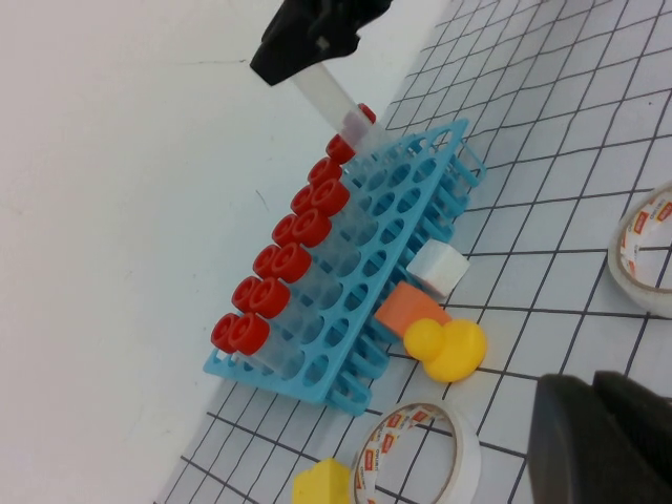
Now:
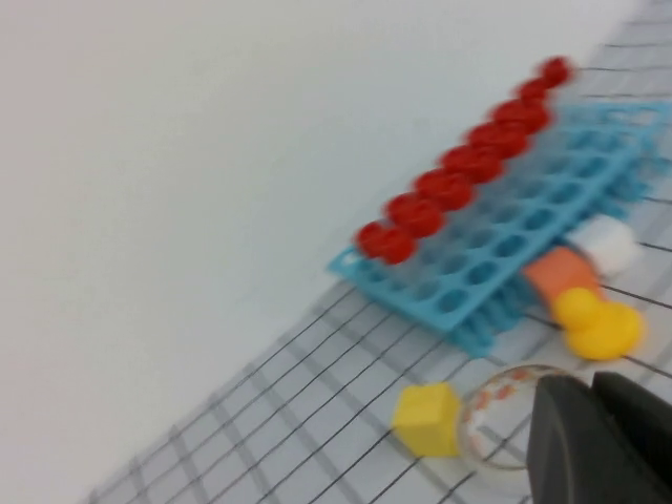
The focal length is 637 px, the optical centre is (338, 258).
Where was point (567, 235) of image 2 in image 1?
[406, 269]
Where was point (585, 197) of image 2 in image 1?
[409, 230]
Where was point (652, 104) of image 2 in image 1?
[445, 127]
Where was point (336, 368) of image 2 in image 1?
[239, 467]
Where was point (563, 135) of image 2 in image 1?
[380, 176]
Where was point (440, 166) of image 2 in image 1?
[273, 241]
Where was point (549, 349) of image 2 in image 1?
[415, 384]
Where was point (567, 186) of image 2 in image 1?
[393, 223]
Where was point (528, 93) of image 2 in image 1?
[336, 149]
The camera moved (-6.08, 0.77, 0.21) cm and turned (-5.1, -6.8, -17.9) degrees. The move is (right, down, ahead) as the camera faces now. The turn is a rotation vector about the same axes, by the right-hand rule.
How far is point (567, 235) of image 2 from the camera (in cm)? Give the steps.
In image 1: (406, 269)
Lens distortion: small
With the camera's turn undone = (406, 269) rotated by (5.1, 6.8, 17.9) degrees = (485, 245)
Parallax in x = 485 − 567 = -82 px
Pixels from centre = 485 − 338 = 147 px
Depth = (focal length × move right − pixels from centre × move ahead) / parallax = (637 × (-6.08) − 147 × 0.21) / (-82) = (-3872.96 − 30.87) / (-82) = -3903.83 / (-82) = 47.6 cm
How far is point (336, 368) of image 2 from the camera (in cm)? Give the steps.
In image 1: (239, 467)
Lens distortion: small
With the camera's turn undone = (239, 467) rotated by (5.1, 6.8, 17.9) degrees = (267, 377)
Parallax in x = 267 − 336 = -69 px
Pixels from centre = 267 − 338 = -71 px
Depth = (focal length × move right − pixels from centre × move ahead) / parallax = (637 × (-6.08) − (-71) × 0.21) / (-69) = (-3872.96 − (-14.91)) / (-69) = -3858.05 / (-69) = 55.9 cm
